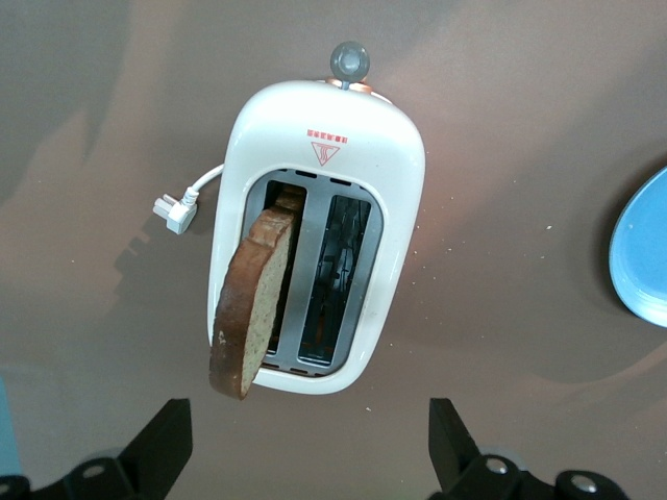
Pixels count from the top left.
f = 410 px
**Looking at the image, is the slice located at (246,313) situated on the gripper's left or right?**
Left.

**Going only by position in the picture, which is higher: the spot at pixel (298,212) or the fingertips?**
The spot at pixel (298,212).

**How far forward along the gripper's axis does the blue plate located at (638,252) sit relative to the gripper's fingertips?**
Approx. 25.8 cm.

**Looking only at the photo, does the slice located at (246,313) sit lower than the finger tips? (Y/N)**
N.

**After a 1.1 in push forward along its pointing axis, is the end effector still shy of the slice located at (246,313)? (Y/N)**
Y.

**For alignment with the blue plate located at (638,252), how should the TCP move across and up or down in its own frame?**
Right 32.4 cm, up 4.2 cm.

